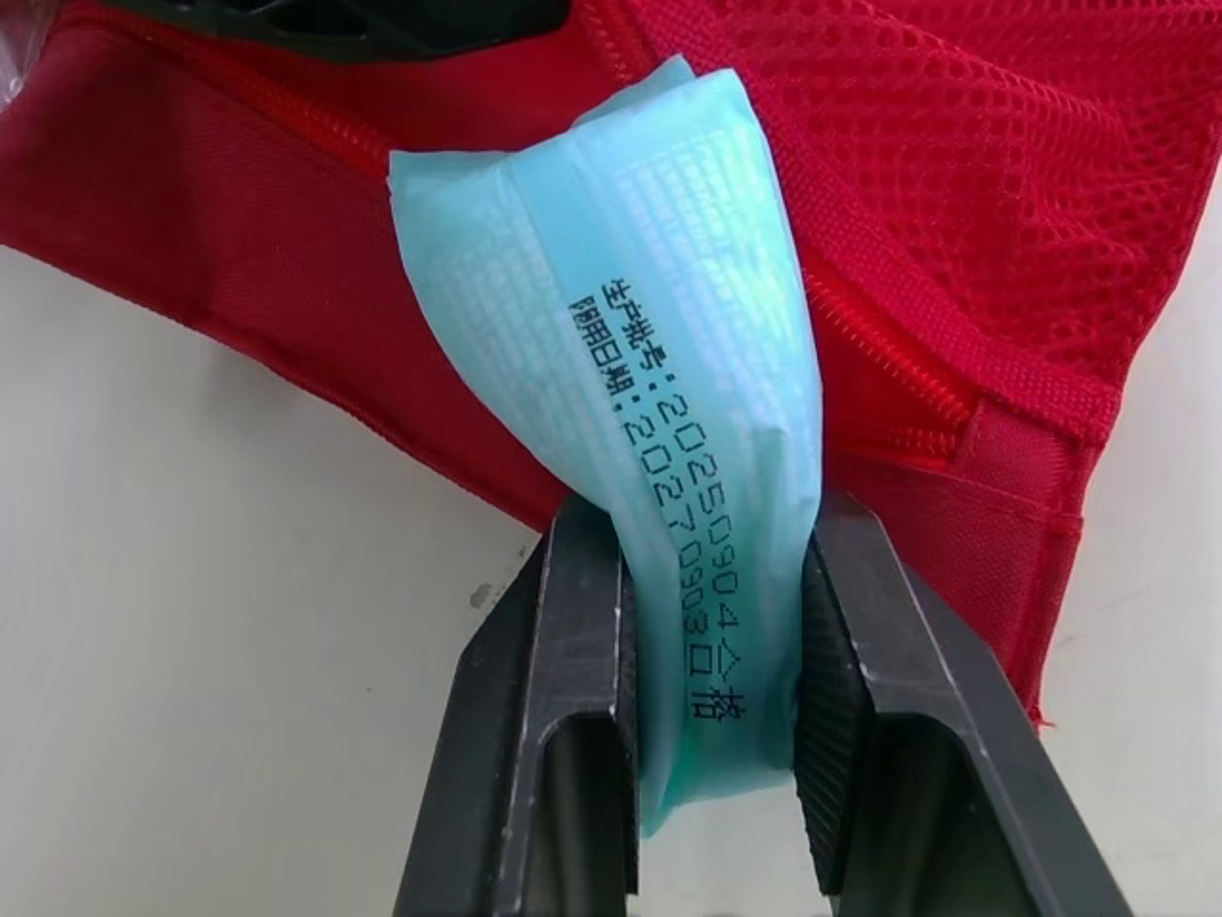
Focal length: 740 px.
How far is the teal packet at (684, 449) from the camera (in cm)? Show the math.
Actual size ≈ 6.3 cm
Opposite edges: (558, 136), (795, 726)
Apparent size = √((795 − 558)² + (726 − 136)²) = 636 px
Depth = focal length × actual size ÷ apparent size = 740 × 6.3 ÷ 636 = 7.3 cm
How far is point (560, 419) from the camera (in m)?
0.072
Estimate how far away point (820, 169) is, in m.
0.108
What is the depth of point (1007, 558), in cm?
9.5
